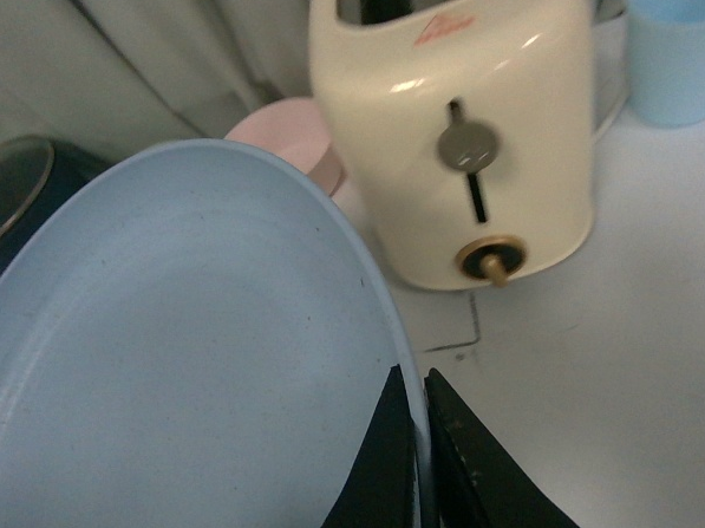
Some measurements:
point (557, 252)/point (655, 102) farther from lens	Point (655, 102).
camera range to point (433, 383)	0.088 m.
point (655, 102) / point (480, 404) distance	0.230 m.
